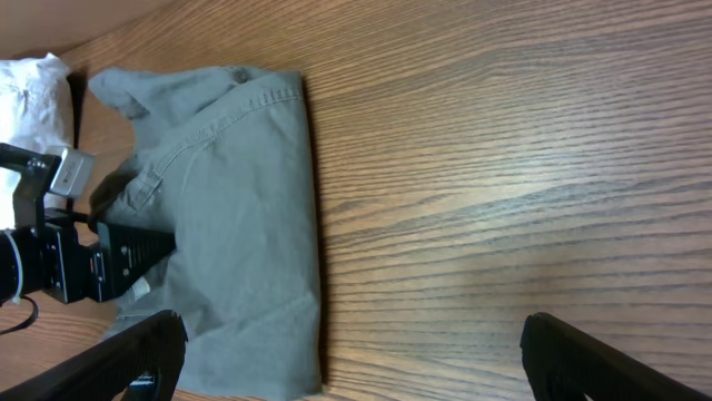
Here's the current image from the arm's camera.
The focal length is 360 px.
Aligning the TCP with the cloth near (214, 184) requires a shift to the left.
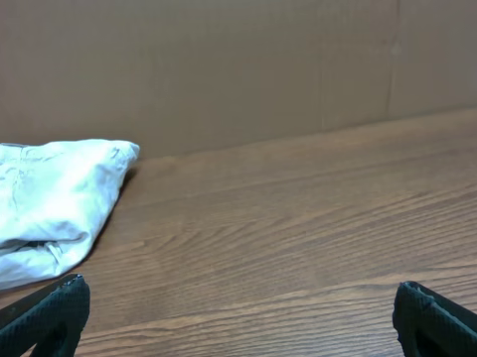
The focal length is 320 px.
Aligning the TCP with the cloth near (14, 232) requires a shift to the left.
